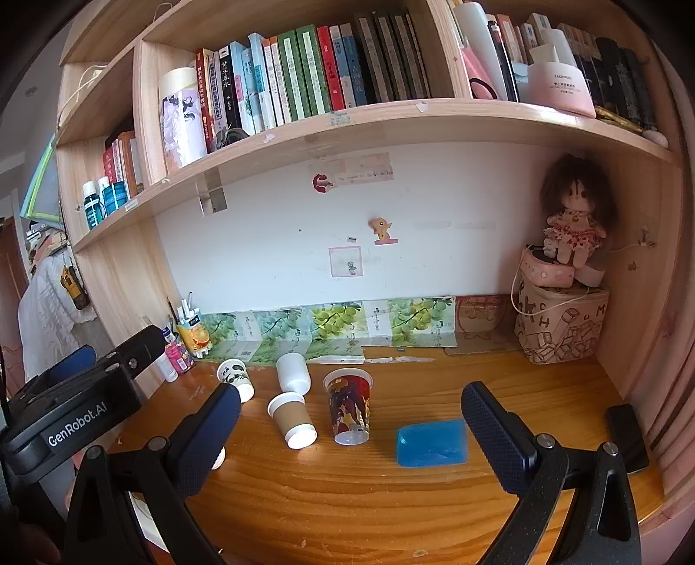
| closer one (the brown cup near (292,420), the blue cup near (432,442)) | blue cup |
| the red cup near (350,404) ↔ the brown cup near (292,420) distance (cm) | 10.0 |
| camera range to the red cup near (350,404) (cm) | 41.1 |
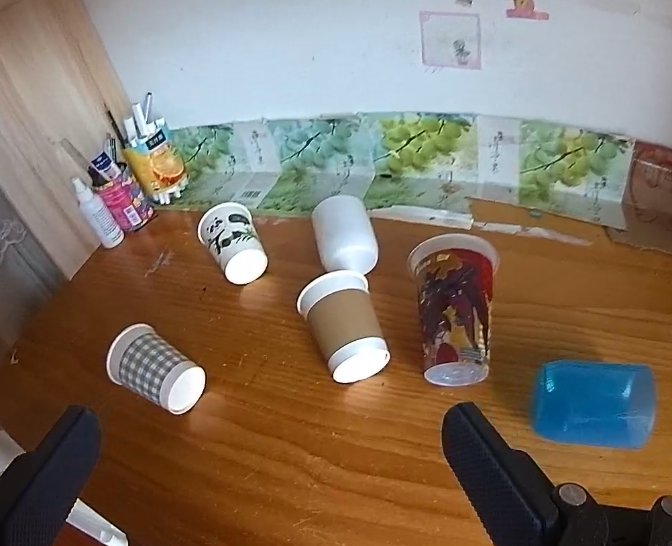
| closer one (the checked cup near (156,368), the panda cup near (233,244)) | checked cup |
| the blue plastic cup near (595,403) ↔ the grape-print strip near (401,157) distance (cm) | 41.9 |
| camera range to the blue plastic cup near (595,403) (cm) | 26.1 |
